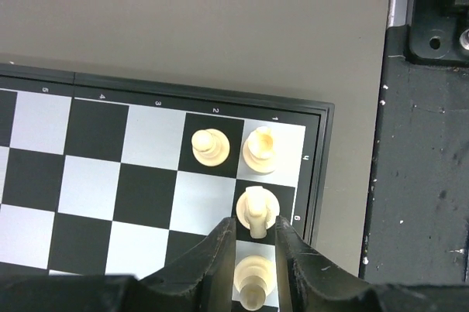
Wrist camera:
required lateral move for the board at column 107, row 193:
left
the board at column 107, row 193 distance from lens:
18.2 cm
